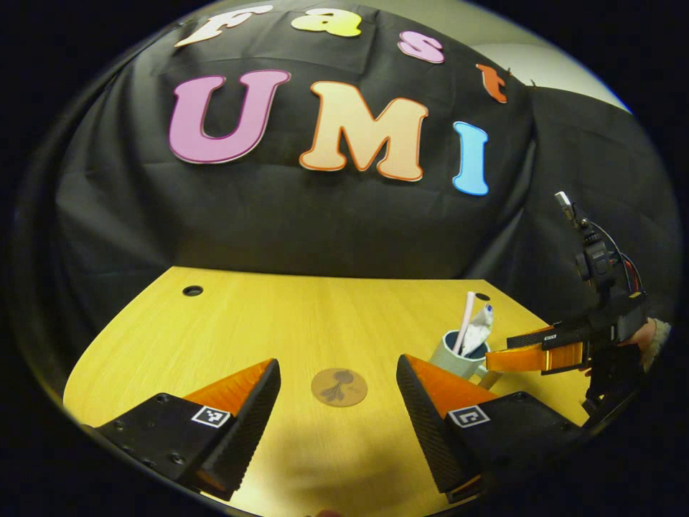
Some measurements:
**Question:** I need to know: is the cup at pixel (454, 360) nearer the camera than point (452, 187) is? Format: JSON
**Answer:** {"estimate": true}

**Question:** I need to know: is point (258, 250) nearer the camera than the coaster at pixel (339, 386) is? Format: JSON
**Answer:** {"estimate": false}

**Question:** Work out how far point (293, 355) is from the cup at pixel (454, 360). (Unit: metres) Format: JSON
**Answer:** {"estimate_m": 0.246}

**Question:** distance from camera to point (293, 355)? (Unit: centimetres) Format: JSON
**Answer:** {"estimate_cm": 33.6}

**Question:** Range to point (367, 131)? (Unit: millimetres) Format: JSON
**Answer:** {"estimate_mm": 511}

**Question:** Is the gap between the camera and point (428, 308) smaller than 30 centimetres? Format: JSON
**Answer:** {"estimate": false}

